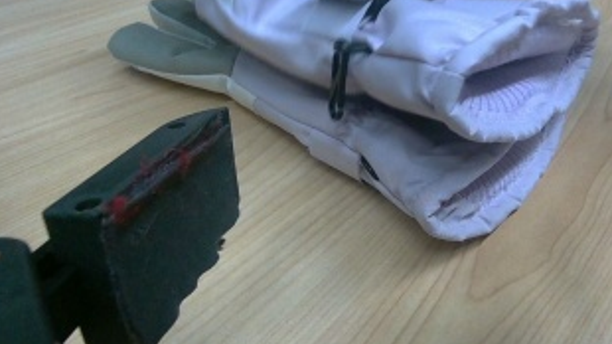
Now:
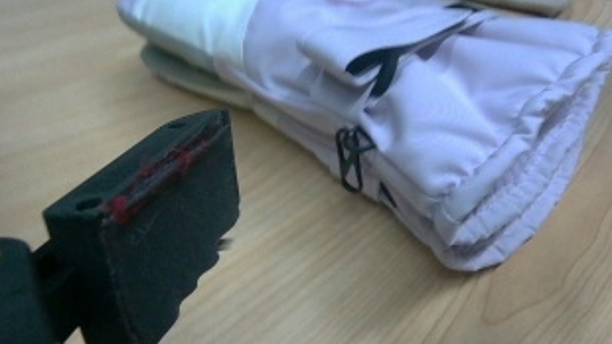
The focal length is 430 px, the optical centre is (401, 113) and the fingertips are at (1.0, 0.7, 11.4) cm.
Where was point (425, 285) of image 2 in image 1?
[410, 264]
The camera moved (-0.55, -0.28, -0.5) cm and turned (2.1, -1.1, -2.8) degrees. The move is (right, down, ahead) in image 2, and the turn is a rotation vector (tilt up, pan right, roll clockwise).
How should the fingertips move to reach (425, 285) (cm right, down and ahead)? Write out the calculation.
Same point in image 1: (410, 264)
Lens distortion: small, but there's too little parallax to triangulate reliably
Depth by eye ≈ 15.2 cm
Right of the camera = (x - centre x) · depth / focal length = (425 - 401) · 15.2 / 430 = 0.8 cm
Down from the camera = (y - centre y) · depth / focal length = (285 - 113) · 15.2 / 430 = 6.1 cm
From the fingertips = (right, down, depth) - fingertips = (0.8, 6.1, 15.2) - (1.0, 0.7, 11.4) = (-0.2, 5.4, 3.8) cm
Between the fingers? no
